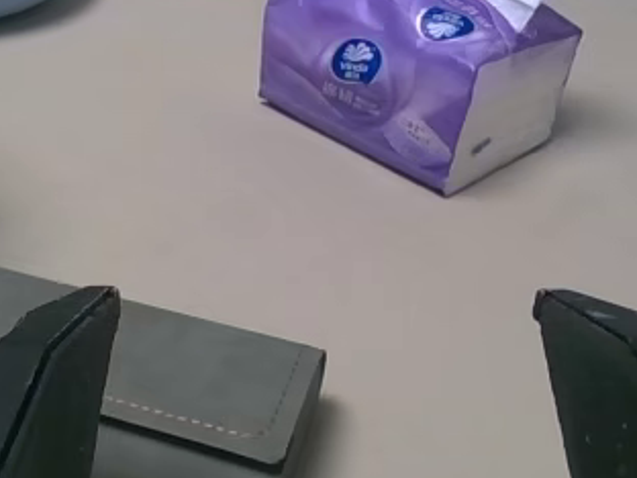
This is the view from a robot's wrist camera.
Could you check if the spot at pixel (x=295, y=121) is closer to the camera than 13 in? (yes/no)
No.
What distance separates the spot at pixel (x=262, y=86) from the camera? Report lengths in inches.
The depth is 16.4 in.
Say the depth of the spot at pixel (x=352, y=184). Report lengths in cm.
Around 36.7 cm.
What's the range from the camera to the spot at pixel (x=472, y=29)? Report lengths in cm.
The camera is 35.0 cm from the spot at pixel (x=472, y=29).
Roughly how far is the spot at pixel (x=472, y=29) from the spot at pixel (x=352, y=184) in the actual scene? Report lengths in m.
Looks like 0.083 m.
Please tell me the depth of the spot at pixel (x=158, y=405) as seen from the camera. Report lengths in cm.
It's roughly 20.7 cm from the lens.
